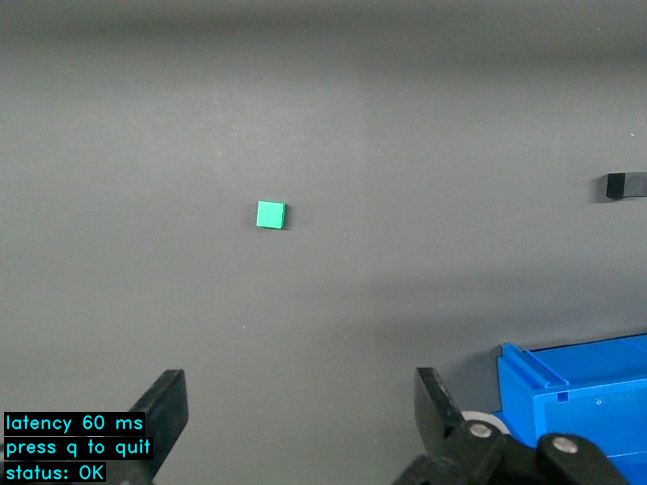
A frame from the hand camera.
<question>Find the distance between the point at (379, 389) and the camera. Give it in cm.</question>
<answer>63.0</answer>
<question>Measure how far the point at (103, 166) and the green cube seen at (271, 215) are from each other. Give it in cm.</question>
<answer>26.2</answer>
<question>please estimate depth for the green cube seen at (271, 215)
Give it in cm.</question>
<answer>56.5</answer>
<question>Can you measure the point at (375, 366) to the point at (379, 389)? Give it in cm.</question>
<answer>4.1</answer>
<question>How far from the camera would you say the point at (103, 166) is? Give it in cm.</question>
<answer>57.6</answer>
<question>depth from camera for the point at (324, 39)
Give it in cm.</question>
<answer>54.9</answer>
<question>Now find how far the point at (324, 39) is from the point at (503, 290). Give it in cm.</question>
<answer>45.8</answer>
